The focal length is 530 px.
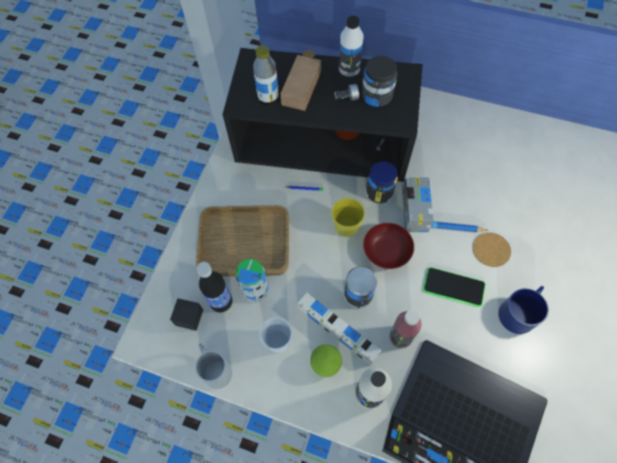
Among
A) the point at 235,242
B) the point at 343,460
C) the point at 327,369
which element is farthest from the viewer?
the point at 343,460

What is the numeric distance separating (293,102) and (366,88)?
0.183 metres

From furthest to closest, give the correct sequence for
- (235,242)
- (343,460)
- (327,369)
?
(343,460), (235,242), (327,369)

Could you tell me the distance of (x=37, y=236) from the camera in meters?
2.443

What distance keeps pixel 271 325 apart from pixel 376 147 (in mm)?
599

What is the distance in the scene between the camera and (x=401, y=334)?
1.189 metres

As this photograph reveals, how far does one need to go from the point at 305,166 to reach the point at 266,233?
0.230 metres

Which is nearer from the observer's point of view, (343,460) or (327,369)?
(327,369)

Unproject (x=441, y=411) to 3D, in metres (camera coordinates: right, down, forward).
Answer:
(0.302, 0.410, 1.210)

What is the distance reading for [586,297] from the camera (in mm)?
1335

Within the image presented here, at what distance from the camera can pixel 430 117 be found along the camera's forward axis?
1583 millimetres

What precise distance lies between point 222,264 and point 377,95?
58.3 cm

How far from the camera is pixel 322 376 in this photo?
4.014 ft

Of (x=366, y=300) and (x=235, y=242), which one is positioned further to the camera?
(x=235, y=242)

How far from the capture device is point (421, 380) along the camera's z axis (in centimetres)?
124.0

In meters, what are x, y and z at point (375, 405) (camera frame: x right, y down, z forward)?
(0.147, 0.387, 1.174)

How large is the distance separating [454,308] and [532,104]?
26.37 inches

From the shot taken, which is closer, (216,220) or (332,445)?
(216,220)

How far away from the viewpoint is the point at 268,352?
1.286 meters

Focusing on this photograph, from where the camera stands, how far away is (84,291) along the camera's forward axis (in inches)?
91.35

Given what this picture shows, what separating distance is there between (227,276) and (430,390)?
0.573 m

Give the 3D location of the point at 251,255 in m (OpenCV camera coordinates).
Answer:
(-0.153, 0.065, 1.394)

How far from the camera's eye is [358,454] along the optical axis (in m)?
2.020
